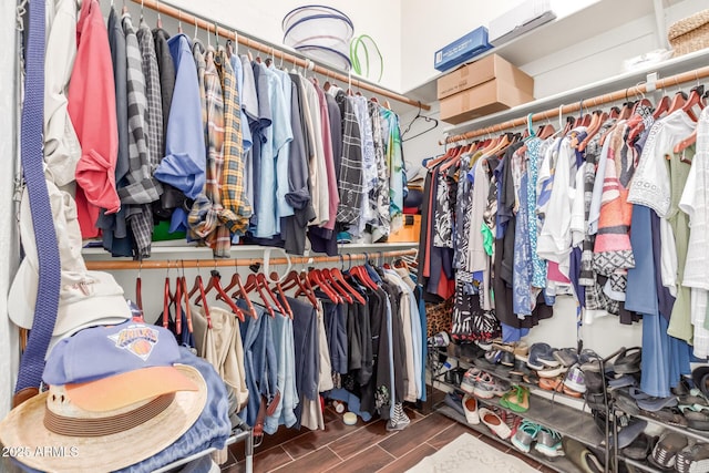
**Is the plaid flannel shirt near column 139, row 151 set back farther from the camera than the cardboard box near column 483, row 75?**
Nope

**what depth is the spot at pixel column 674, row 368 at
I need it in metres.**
Approx. 1.49 m

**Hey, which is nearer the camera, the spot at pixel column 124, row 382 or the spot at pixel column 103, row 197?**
The spot at pixel column 124, row 382

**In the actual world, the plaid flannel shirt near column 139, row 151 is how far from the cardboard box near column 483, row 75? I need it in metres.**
Approx. 1.67 m

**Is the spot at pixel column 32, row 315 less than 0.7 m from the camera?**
Nope

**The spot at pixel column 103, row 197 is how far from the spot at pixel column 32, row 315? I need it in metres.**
Approx. 0.43 m

